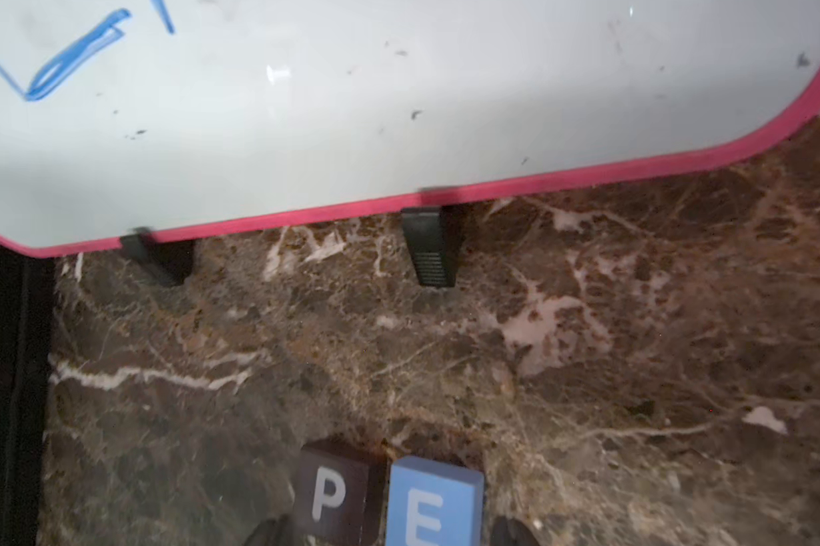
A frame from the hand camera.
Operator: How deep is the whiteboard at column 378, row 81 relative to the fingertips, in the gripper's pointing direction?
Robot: 7.2 cm
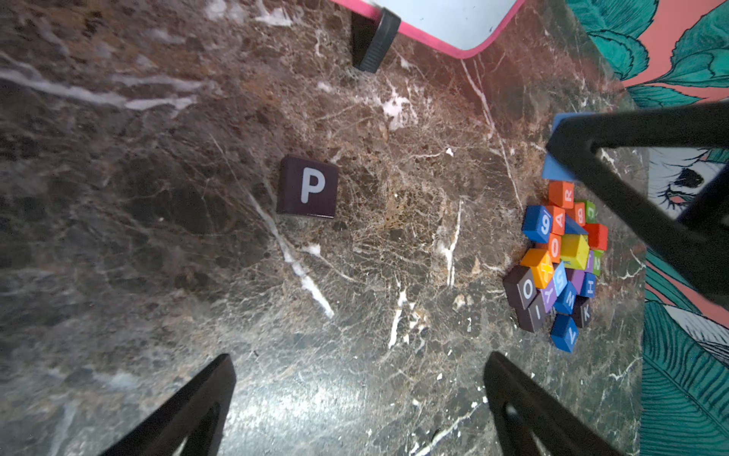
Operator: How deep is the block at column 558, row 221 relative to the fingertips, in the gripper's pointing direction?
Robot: 20.1 cm
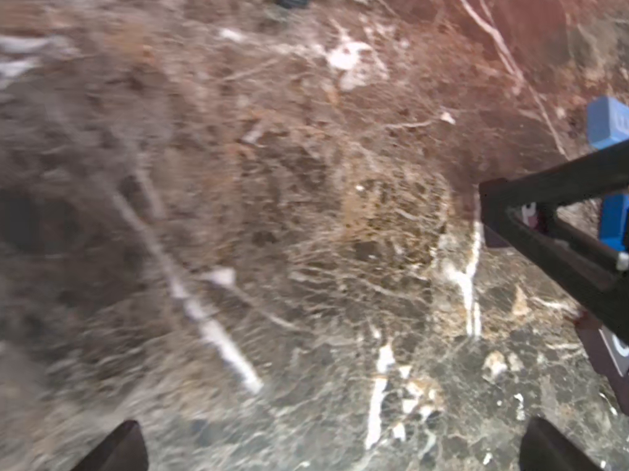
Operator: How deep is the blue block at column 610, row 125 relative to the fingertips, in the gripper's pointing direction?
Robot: 20.2 cm
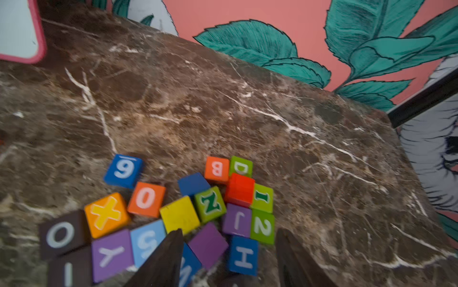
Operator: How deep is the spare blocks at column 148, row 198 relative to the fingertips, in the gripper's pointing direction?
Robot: 6.5 cm
